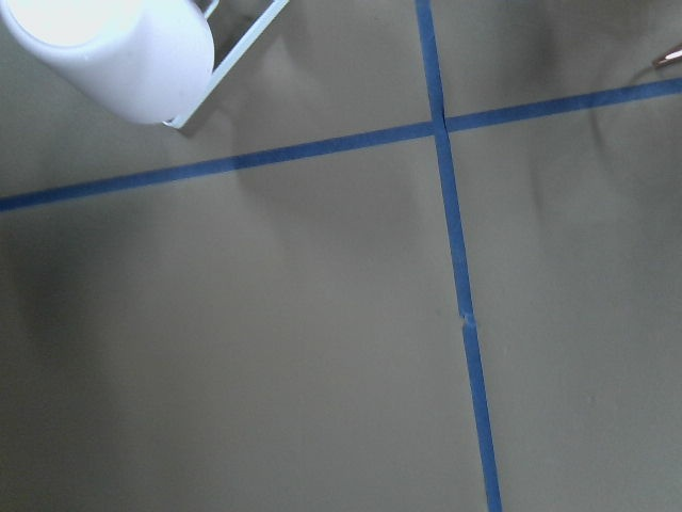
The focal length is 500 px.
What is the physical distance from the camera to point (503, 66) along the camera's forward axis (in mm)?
340

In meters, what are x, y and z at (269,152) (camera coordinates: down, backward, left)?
(-0.078, -0.362, 0.053)

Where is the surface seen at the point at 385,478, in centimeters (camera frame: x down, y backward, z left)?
(16.5, -37.2, -3.3)

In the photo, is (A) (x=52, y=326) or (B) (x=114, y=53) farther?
(A) (x=52, y=326)

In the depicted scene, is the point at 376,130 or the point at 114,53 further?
the point at 376,130

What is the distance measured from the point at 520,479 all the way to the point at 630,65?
299mm

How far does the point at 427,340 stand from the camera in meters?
0.361

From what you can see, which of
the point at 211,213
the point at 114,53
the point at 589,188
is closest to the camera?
the point at 114,53

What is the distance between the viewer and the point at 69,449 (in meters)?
0.398

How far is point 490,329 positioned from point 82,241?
0.315 meters

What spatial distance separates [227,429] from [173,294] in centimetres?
11.2

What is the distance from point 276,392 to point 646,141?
316 mm

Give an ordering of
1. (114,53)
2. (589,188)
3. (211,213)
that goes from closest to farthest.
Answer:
(114,53)
(589,188)
(211,213)

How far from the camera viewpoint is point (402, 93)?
34.9 cm

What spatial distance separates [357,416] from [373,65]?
0.837ft

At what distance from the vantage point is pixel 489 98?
0.343m

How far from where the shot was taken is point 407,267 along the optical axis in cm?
35.8

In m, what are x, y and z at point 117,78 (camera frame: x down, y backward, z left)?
(-0.083, -0.228, 0.103)

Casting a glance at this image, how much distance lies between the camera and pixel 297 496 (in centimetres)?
38.0

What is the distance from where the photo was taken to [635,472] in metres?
0.352

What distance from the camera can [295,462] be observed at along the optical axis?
379mm

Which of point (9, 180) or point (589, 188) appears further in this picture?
point (9, 180)
